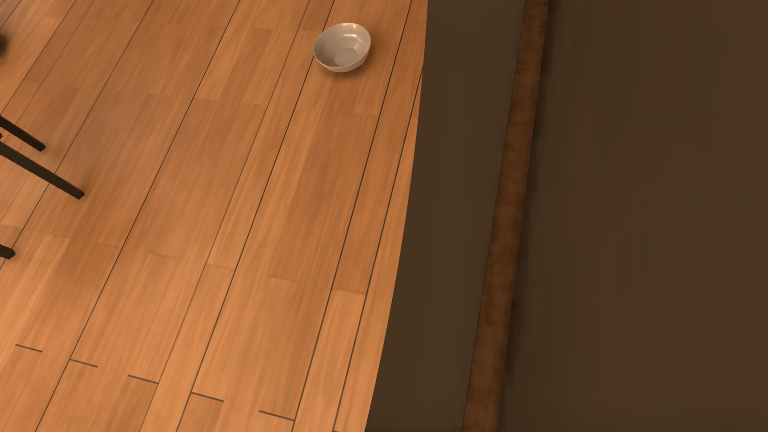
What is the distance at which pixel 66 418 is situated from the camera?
157.5 cm

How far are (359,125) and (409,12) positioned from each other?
0.654 meters

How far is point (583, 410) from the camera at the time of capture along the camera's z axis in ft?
1.259

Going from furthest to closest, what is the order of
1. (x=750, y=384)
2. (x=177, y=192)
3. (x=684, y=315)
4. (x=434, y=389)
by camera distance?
(x=177, y=192), (x=684, y=315), (x=750, y=384), (x=434, y=389)

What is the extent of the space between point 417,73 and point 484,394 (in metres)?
1.307

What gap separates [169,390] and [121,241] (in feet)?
2.177

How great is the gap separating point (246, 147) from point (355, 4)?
0.898 m

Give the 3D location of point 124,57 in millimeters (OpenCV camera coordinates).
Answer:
(-1326, -810, 2304)

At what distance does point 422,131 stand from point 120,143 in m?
2.397

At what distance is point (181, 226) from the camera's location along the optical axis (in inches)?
71.89

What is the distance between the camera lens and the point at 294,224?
174.6 cm

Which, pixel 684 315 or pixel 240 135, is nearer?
pixel 684 315

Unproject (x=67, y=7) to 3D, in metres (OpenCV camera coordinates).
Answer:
(-1.794, -1.182, 2.557)

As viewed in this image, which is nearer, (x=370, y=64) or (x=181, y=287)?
(x=181, y=287)

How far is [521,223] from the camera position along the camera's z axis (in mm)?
1600

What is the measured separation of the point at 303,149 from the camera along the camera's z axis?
1.886m

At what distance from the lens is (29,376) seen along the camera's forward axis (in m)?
1.663

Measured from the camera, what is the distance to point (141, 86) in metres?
2.197

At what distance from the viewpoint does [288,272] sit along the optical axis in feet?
5.470

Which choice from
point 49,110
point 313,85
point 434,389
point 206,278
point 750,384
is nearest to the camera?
point 434,389

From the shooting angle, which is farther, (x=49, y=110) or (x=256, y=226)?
(x=49, y=110)

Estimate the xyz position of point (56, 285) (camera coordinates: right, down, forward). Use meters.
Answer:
(-1.312, 0.278, 1.806)

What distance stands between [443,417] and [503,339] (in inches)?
57.56
